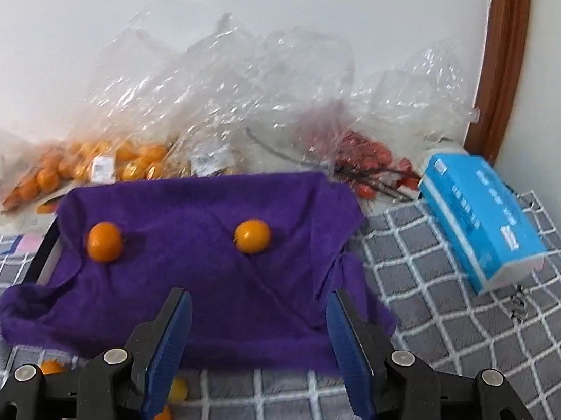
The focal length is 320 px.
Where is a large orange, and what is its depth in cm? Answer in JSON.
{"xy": [105, 245], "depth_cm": 29.7}
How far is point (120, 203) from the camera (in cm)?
36.5
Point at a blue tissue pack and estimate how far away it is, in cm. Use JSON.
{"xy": [494, 240], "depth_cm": 23.2}
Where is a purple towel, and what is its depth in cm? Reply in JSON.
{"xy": [257, 307], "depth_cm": 27.1}
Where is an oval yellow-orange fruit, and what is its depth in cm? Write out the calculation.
Location: (251, 238)
Opposite edges: (234, 236), (270, 236)
Apparent size = 270 − 234 = 36 px
True size ≈ 3.5 cm
Depth = focal length × true size / apparent size = 320 × 3.5 / 36 = 31.1 cm
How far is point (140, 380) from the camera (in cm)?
6.7
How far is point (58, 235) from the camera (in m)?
0.332
